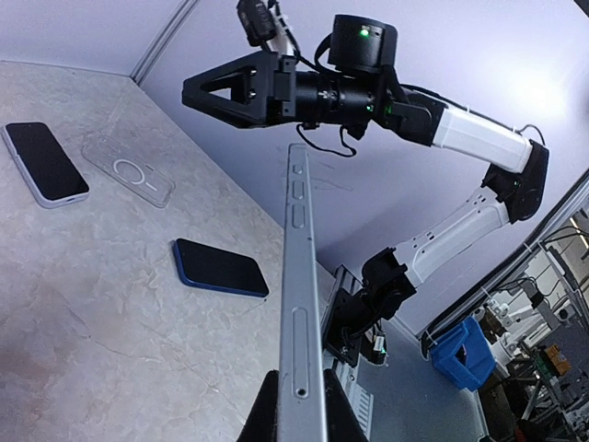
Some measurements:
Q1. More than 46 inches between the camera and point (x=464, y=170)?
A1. No

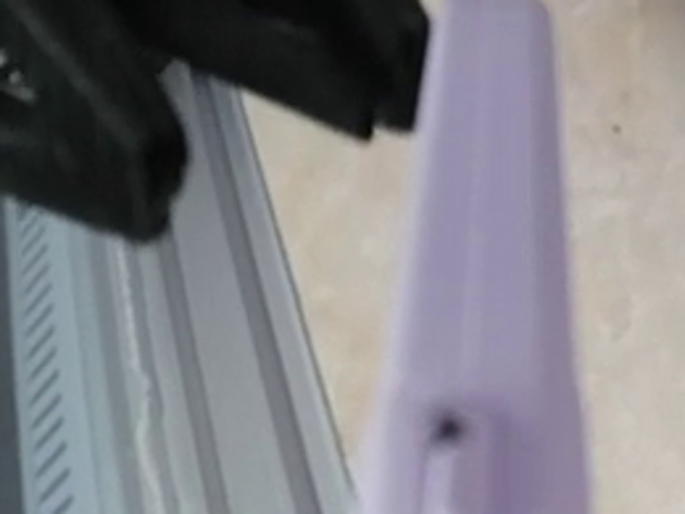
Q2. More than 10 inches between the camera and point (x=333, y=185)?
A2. Yes

